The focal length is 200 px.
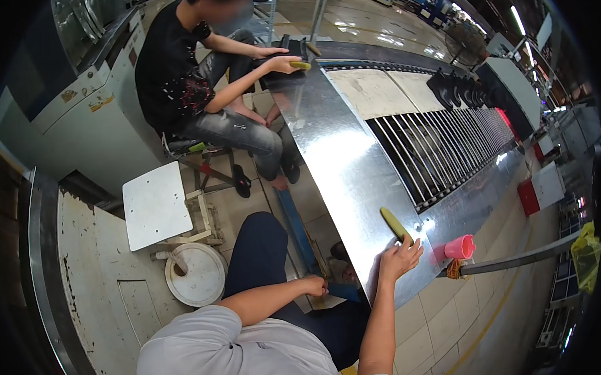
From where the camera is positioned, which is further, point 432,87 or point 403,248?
point 432,87

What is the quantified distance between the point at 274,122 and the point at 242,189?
1.806ft

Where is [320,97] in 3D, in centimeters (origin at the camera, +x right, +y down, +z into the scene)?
(7.9, -35.5, 75.1)

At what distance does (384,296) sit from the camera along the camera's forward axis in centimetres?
43.6

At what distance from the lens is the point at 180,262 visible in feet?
2.445

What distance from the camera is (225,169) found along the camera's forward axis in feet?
4.308

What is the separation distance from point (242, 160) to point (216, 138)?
687 mm

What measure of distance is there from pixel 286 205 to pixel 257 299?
707 mm

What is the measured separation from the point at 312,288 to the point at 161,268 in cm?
72.7

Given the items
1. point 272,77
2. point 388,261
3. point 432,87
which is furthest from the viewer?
point 432,87

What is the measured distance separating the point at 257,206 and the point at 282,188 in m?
0.319

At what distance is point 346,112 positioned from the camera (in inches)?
28.89

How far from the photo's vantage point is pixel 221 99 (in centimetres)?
60.2

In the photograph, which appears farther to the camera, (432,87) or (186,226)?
(432,87)

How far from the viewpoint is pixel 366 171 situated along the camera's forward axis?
2.098 ft

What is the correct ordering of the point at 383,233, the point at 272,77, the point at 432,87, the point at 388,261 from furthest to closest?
the point at 432,87
the point at 272,77
the point at 383,233
the point at 388,261

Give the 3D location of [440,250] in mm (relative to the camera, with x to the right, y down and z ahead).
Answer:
(498, 221, 575)

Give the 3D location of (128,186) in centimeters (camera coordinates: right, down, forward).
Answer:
(-72.2, -0.9, 63.3)

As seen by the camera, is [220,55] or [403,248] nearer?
[403,248]

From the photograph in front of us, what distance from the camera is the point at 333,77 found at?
90.1cm

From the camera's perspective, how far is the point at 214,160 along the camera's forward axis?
135.4cm

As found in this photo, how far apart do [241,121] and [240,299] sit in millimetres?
598

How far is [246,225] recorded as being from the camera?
622mm
